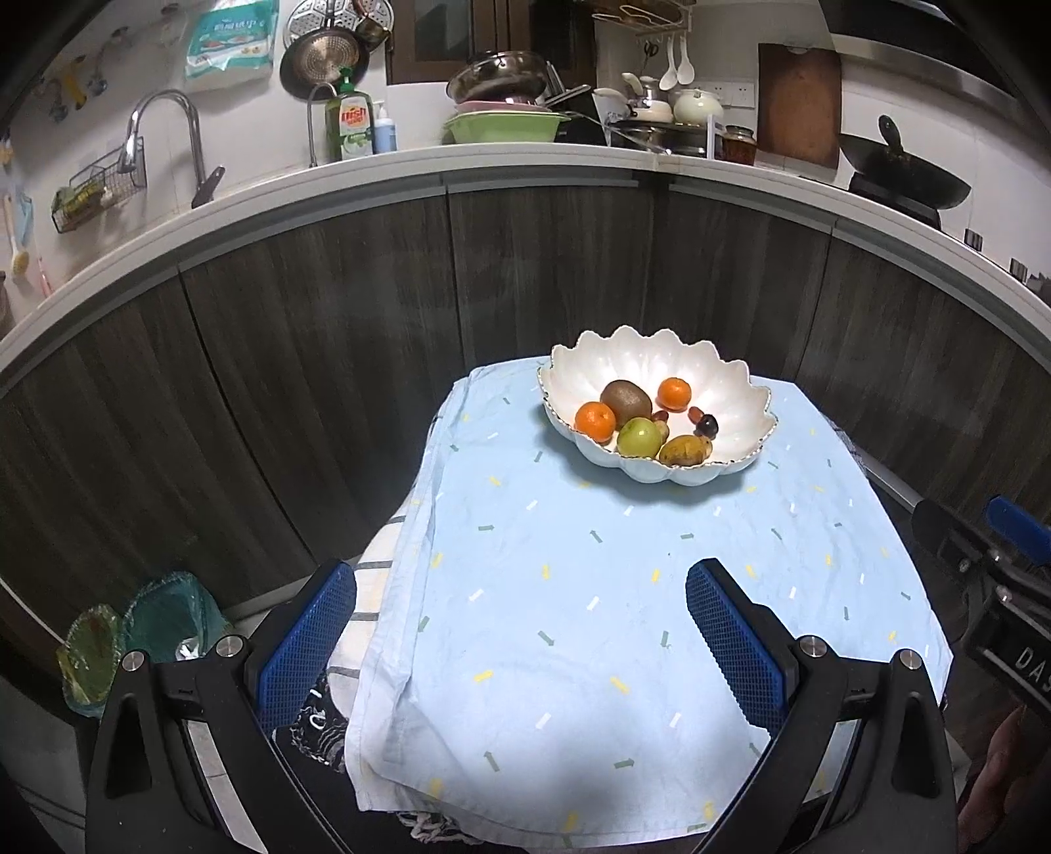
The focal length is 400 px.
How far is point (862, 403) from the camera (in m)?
0.471
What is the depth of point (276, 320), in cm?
46.6
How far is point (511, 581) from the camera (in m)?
0.328
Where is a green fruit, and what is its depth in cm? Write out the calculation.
Pixel: (640, 437)
Edges: (617, 436), (661, 438)
Size in pixels = √((661 - 617)² + (438 - 436)²) = 44 px
Physical size ≈ 4.7 cm
Distance from the camera = focal length × physical size / size in pixels = 400 × 4.7 / 44 = 42.7 cm
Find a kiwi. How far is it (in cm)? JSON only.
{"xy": [622, 395], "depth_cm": 44.5}
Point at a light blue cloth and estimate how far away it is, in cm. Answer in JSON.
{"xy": [545, 695], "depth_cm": 24.9}
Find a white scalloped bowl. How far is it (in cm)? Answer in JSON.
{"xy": [578, 372], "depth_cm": 51.7}
